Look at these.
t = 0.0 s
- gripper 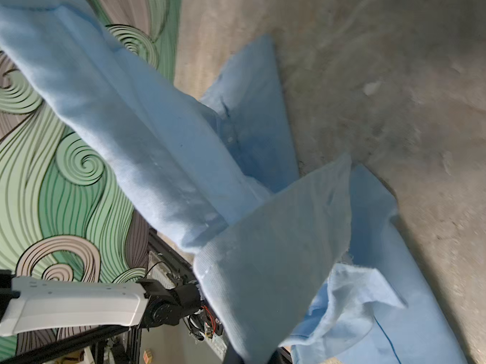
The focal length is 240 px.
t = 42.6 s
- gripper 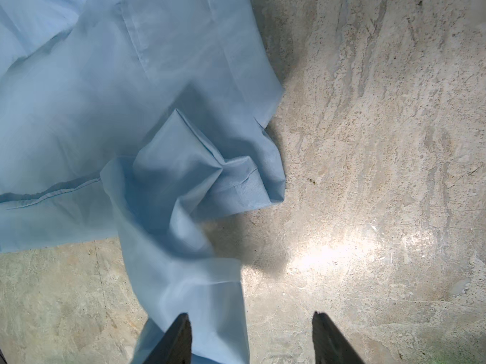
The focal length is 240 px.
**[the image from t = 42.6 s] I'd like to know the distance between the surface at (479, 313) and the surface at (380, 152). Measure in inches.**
6.2 inches

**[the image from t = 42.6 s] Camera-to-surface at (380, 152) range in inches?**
8.2 inches

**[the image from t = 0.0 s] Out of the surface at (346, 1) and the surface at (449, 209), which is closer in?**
the surface at (449, 209)

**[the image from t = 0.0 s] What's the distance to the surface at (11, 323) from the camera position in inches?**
12.6 inches

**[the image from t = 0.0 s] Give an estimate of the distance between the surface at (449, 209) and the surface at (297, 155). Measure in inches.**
7.9 inches

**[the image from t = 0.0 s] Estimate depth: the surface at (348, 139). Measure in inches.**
13.0 inches

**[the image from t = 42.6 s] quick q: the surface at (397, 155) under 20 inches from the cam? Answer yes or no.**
yes

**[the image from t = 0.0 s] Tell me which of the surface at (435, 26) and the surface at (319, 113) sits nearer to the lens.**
the surface at (435, 26)

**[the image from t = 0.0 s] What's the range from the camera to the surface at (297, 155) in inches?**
15.3 inches

